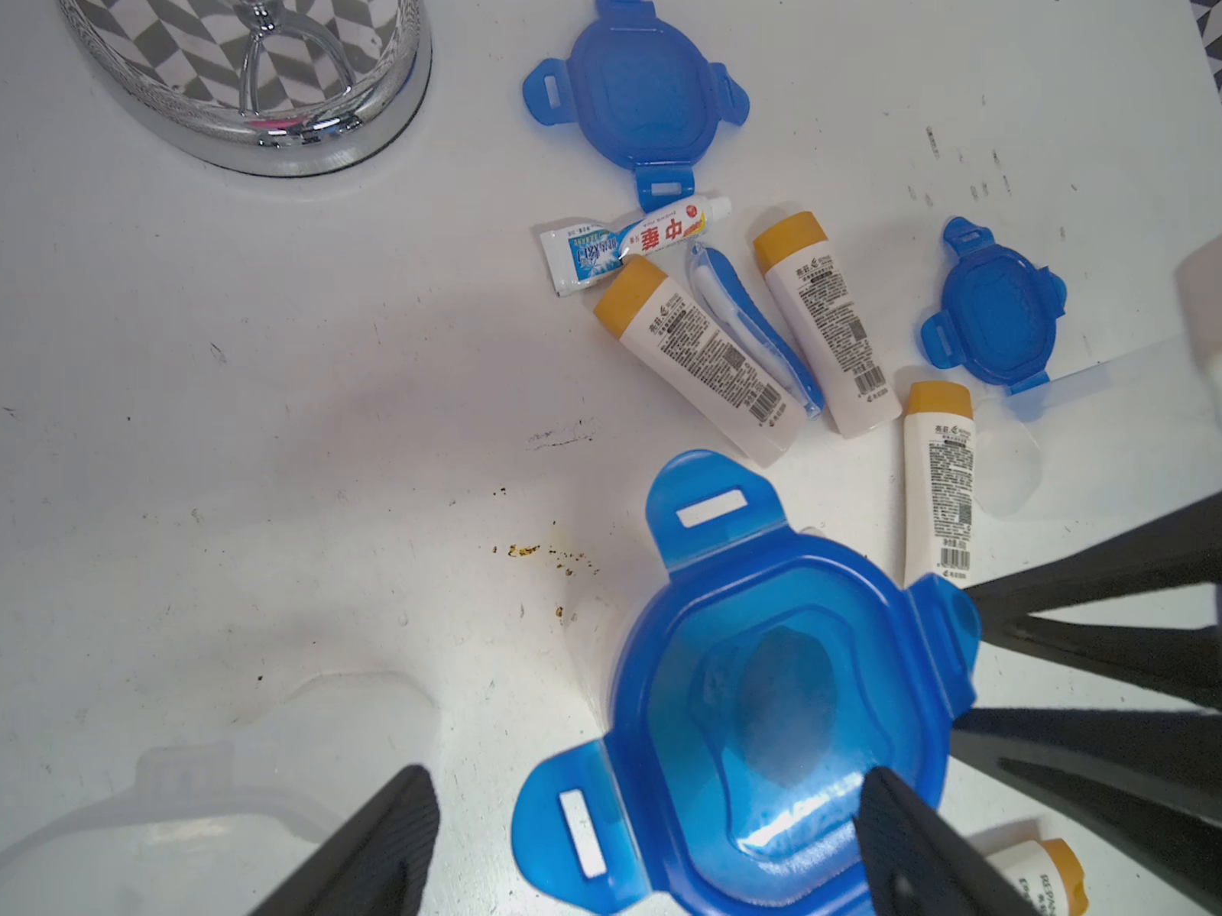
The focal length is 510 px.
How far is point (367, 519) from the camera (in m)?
0.236
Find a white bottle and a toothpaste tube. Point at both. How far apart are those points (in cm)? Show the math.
White bottle: at (795, 249), depth ≈ 28.3 cm
Toothpaste tube: at (586, 249), depth ≈ 26.5 cm
Offset across the image ≈ 11.4 cm
Depth offset = 28.3 − 26.5 = 1.8 cm
Distance = √(offset across the image² + depth offset²) = √(11.4² + 1.8²) = 11.5 cm
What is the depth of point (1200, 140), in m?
0.414
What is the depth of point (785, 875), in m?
0.123
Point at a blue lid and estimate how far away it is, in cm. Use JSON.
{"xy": [647, 99], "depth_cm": 28.3}
